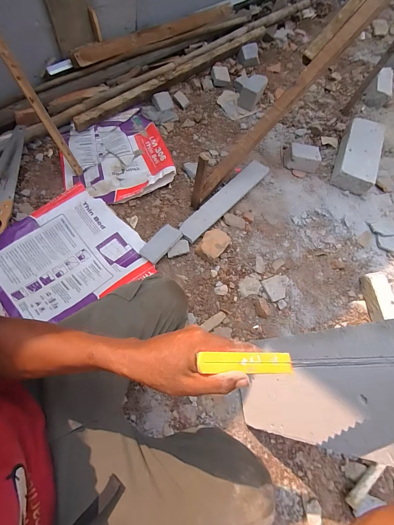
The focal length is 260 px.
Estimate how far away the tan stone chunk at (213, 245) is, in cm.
89.3
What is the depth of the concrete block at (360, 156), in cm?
106.2
